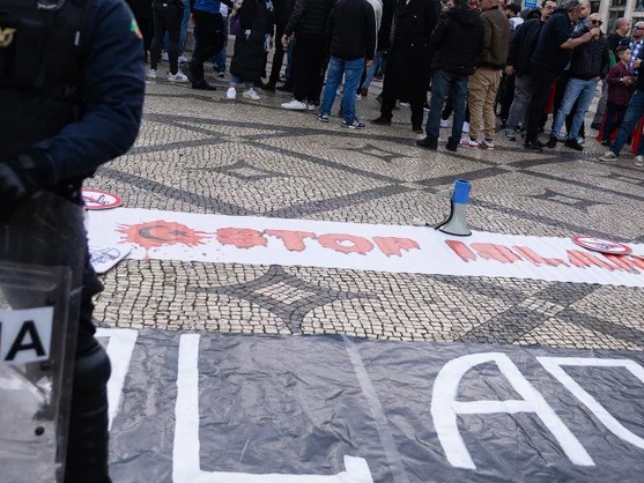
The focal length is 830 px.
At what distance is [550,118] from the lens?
1235cm

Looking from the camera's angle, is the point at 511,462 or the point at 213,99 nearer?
the point at 511,462

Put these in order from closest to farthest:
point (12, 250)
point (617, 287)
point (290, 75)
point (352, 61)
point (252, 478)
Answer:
point (12, 250) → point (252, 478) → point (617, 287) → point (352, 61) → point (290, 75)

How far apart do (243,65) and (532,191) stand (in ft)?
15.1

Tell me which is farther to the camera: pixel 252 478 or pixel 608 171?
pixel 608 171

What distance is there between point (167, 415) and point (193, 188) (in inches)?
118

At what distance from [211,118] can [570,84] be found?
14.6 ft

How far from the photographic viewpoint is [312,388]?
3.09m

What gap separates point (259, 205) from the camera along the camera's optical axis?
5490mm

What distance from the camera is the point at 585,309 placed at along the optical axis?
4303mm

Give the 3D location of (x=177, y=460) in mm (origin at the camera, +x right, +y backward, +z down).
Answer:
(-431, -2594, 658)

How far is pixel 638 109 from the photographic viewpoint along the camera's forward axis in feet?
32.4

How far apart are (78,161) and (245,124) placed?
681cm

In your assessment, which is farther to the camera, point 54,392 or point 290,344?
point 290,344

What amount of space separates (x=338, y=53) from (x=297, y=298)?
5.63 metres

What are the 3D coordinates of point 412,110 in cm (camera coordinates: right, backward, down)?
(110, -996, -159)

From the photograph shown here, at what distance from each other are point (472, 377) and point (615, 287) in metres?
1.80

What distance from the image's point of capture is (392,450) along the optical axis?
2765 mm

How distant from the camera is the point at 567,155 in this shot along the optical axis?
32.2 feet

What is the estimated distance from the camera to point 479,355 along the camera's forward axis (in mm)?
3543

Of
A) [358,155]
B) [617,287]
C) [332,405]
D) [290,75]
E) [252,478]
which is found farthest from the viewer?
[290,75]

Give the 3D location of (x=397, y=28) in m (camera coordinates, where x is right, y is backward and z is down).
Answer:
(0.88, -9.61, -2.50)

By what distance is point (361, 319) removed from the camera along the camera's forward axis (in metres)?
3.80
